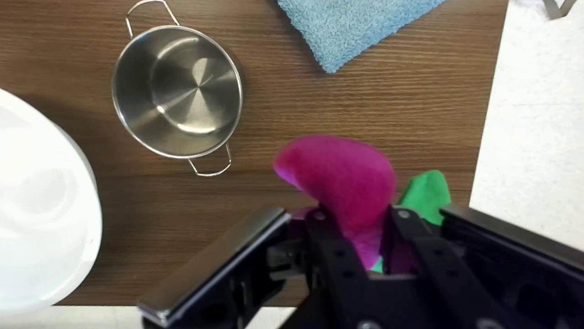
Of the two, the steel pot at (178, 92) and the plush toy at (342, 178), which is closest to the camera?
the plush toy

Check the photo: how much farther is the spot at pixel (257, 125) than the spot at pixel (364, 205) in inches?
7.1 inches

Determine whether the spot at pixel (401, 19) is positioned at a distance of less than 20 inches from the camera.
yes

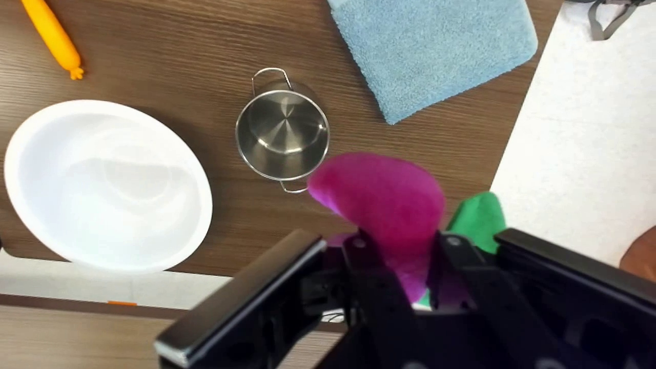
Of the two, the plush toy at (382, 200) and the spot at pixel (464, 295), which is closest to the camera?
the spot at pixel (464, 295)

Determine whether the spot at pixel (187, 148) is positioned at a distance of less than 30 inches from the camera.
yes

